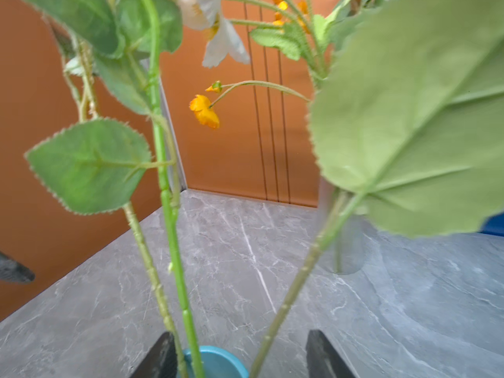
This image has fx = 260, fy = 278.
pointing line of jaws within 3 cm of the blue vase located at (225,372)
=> no
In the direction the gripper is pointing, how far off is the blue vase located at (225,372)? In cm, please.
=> ~3.5 cm
